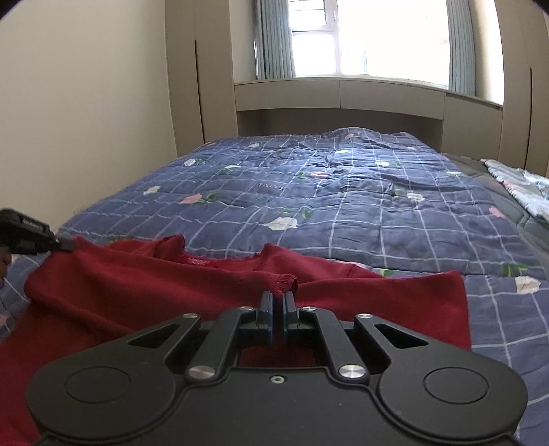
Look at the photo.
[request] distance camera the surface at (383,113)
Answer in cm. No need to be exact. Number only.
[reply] 142
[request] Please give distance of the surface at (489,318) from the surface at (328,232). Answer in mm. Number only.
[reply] 230
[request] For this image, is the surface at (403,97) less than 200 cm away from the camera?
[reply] yes
